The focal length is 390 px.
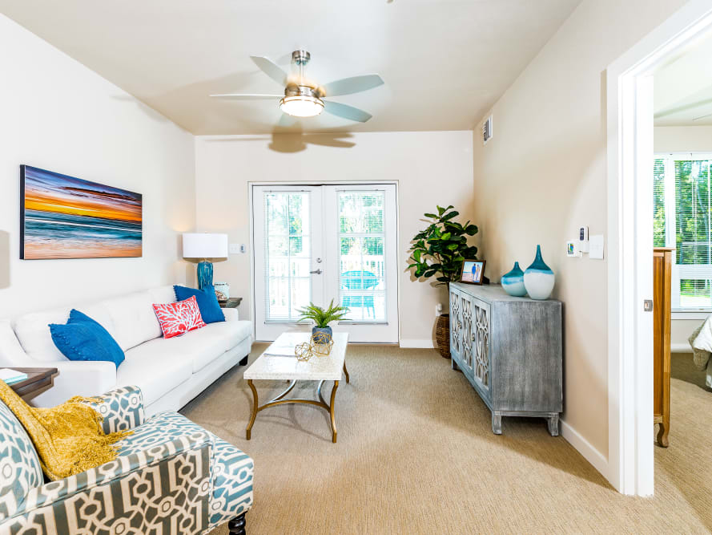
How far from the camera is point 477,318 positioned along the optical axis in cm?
292

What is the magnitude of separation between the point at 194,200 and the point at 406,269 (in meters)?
2.77

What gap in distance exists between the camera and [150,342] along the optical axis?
314cm

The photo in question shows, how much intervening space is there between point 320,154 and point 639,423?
4.00 m

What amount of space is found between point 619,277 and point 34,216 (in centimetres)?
345

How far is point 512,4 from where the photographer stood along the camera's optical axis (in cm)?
229

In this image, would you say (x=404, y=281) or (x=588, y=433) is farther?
(x=404, y=281)

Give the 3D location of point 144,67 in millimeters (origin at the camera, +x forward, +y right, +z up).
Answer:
(2957, -1631, 1533)

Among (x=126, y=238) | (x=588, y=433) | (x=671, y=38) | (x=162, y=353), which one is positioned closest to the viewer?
(x=671, y=38)

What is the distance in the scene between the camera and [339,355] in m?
2.81

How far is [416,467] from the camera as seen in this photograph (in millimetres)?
2175

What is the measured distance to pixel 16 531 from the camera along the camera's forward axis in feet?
3.09

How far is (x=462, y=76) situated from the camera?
326 centimetres

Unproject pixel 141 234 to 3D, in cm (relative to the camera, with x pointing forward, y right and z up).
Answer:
(364, -204, 31)

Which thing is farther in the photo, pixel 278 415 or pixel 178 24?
pixel 278 415

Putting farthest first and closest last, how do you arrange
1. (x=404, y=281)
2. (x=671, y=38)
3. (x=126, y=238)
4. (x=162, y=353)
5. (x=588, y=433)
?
(x=404, y=281) > (x=126, y=238) > (x=162, y=353) > (x=588, y=433) > (x=671, y=38)

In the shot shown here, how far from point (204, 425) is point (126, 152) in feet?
8.11

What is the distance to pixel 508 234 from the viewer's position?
11.6 feet

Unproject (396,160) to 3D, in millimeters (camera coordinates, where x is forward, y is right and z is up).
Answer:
(4786, 480, 1305)

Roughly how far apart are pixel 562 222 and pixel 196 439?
2.37 m

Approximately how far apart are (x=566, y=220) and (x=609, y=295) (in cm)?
61

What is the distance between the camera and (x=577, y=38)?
2341 millimetres

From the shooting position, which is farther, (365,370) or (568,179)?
(365,370)
